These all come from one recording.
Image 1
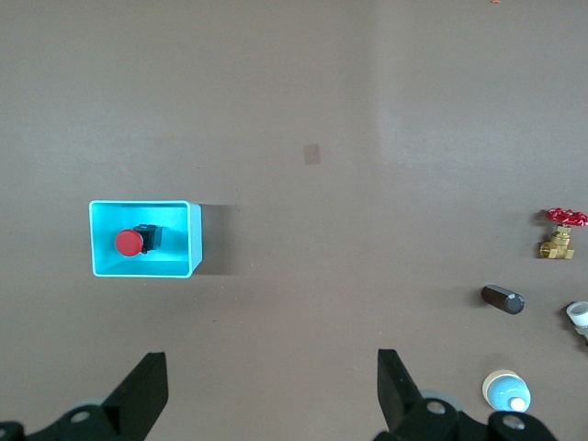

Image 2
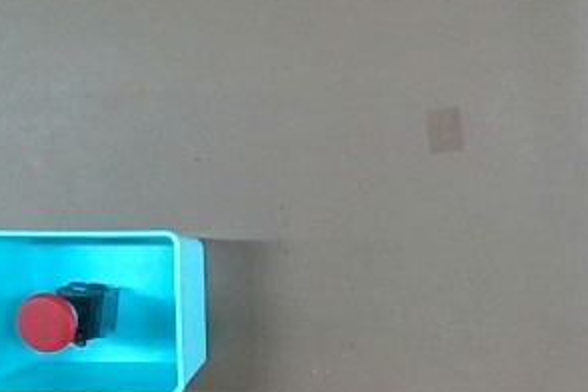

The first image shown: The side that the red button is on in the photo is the left.
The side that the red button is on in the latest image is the left.
